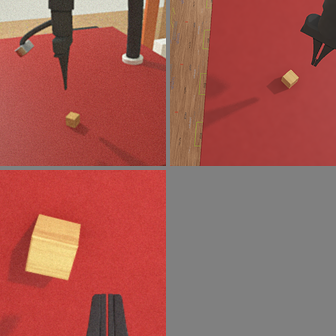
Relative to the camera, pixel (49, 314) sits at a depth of 27.7 centimeters.
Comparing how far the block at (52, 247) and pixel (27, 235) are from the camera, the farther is pixel (27, 235).
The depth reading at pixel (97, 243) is 23.2 centimeters.
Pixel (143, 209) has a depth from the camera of 21.4 centimeters.
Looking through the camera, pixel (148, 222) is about 21.9 centimeters away.
